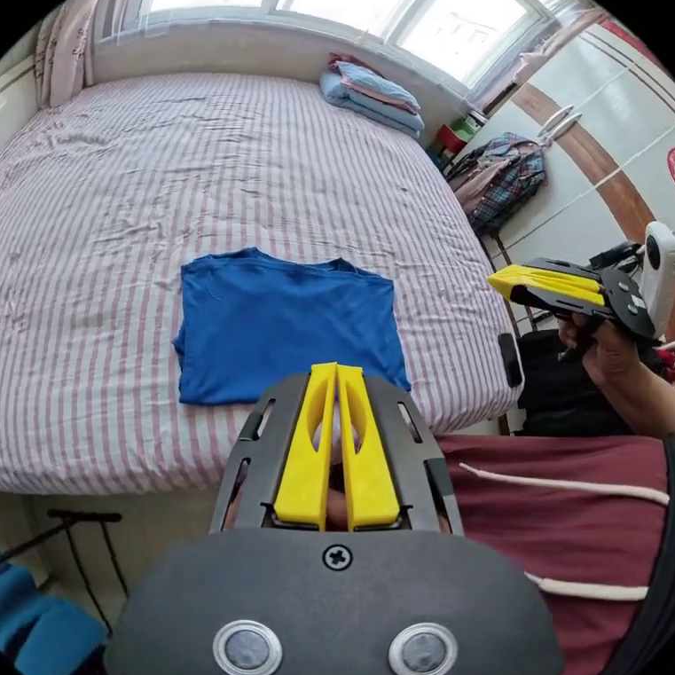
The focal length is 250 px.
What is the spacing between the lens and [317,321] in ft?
1.93

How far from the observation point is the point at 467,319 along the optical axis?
2.707ft

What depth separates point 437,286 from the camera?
0.83 meters

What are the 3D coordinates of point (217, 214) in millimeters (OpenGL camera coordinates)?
(-331, 355, -613)

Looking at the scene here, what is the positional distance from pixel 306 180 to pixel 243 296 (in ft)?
1.79

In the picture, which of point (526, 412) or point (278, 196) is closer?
point (278, 196)

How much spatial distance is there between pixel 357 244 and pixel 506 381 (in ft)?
2.41

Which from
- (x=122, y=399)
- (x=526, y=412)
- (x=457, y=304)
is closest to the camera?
(x=122, y=399)

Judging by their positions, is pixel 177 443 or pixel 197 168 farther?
pixel 197 168

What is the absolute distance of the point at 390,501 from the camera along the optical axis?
0.06 meters

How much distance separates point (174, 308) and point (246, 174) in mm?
532

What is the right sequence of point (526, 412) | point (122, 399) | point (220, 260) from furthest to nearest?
point (526, 412)
point (220, 260)
point (122, 399)

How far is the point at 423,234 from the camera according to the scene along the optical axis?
0.93 m

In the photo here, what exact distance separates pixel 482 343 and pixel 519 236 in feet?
4.46

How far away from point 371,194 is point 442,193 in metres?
0.54

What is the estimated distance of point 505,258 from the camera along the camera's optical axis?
1.64m

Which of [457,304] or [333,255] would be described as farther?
[457,304]

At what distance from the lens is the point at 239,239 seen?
602 millimetres

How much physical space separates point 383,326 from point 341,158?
814mm

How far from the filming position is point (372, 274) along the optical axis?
711 mm

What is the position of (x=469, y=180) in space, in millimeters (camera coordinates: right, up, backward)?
(1001, 1216, -1555)

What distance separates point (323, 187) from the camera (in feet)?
2.67

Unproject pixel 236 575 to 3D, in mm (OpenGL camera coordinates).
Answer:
(-22, -51, -35)
